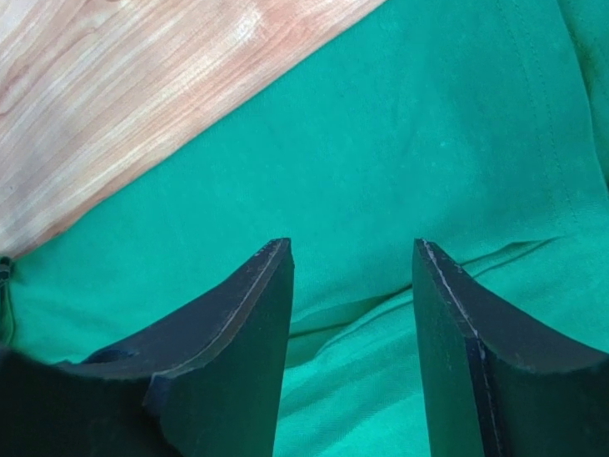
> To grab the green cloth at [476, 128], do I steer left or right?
right
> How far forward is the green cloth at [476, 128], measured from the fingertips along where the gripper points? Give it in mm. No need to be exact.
81
